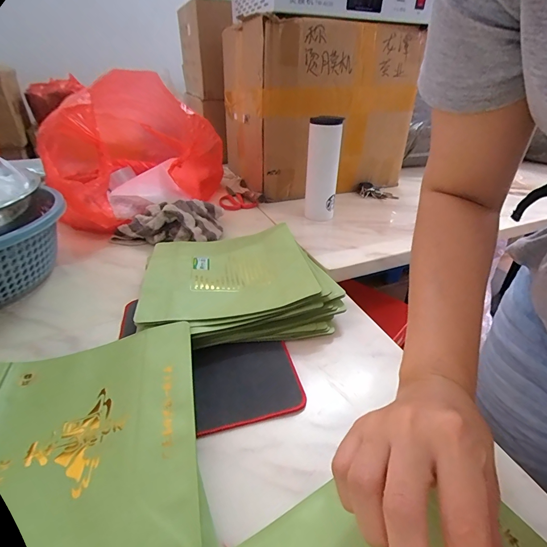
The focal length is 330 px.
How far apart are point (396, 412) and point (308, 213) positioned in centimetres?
62.5

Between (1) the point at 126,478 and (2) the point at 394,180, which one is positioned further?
(2) the point at 394,180

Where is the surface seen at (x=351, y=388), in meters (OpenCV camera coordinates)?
(0.091, 0.132, 0.383)

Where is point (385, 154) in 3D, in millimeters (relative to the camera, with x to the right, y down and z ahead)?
(314, -334, 904)

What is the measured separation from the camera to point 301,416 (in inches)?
13.66

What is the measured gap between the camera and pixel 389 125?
862mm

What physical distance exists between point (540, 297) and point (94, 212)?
0.714m

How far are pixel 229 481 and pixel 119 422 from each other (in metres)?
0.114

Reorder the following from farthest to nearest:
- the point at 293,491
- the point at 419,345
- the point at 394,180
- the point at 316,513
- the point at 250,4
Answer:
the point at 394,180 → the point at 250,4 → the point at 293,491 → the point at 419,345 → the point at 316,513

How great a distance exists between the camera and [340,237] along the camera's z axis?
2.325 feet

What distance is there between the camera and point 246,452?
0.317m

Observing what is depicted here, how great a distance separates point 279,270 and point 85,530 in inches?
13.51

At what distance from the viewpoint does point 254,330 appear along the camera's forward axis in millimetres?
423

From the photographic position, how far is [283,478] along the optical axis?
0.299 m

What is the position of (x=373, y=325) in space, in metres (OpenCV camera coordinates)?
(0.137, 0.069, 0.450)

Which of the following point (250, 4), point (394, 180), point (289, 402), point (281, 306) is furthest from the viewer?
point (394, 180)

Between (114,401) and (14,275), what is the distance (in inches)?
11.21

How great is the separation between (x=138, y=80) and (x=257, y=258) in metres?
0.540

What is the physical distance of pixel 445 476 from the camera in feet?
0.503

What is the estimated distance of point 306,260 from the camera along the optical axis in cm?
50.4

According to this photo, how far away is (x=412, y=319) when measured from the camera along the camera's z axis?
277 millimetres

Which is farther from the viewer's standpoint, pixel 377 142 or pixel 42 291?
pixel 377 142

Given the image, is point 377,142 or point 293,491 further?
point 377,142
